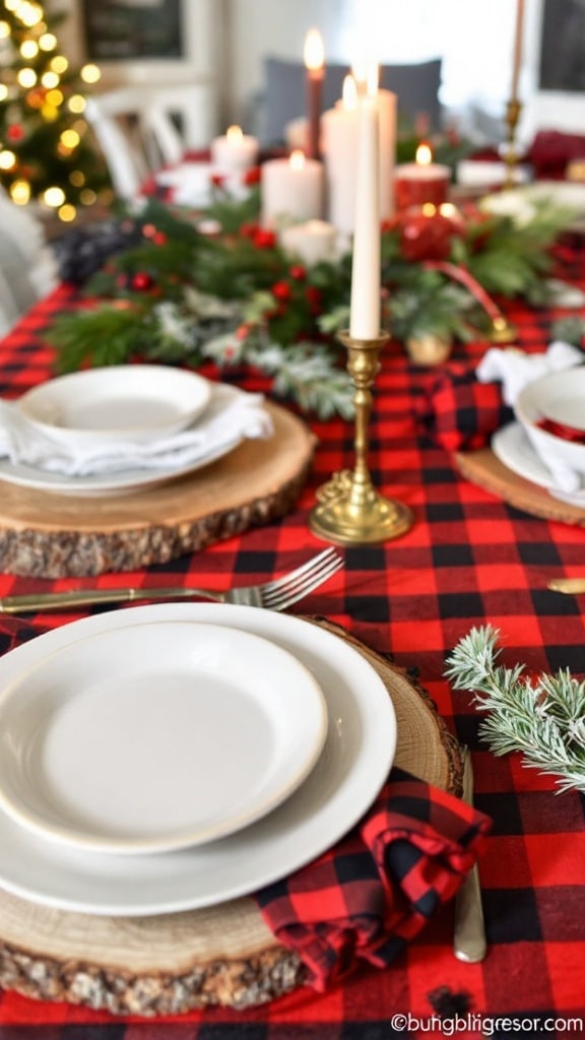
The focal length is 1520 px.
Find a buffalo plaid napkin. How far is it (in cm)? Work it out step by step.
Position in the image: (377, 880)
Edges: (296, 951), (466, 805)
Apparent size = sqrt((466 - 296)^2 + (951 - 805)^2) = 224 px
True size: about 13.6 cm
Depth = focal length * true size / apparent size = 1520 * 13.6 / 224 = 92.3 cm
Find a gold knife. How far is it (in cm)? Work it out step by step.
Position in the image: (469, 895)
Edges: (465, 746), (469, 963)
Apparent size = sqrt((469 - 465)^2 + (963 - 746)^2) = 217 px
True size: about 13.4 cm
Depth = focal length * true size / apparent size = 1520 * 13.4 / 217 = 93.9 cm
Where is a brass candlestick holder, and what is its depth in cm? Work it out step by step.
Position in the image: (355, 488)
Edges: (355, 544), (364, 340)
Apparent size = sqrt((364 - 355)^2 + (544 - 340)^2) = 204 px
True size: about 17.9 cm
Depth = focal length * true size / apparent size = 1520 * 17.9 / 204 = 133.4 cm
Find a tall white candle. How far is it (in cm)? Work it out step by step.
Position in the image: (367, 226)
Edges: (365, 337), (369, 85)
Apparent size = sqrt((369 - 365)^2 + (337 - 85)^2) = 252 px
True size: about 20.9 cm
Depth = focal length * true size / apparent size = 1520 * 20.9 / 252 = 126.1 cm
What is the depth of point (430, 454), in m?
1.475
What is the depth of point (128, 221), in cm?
214.2
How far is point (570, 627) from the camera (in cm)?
118.3
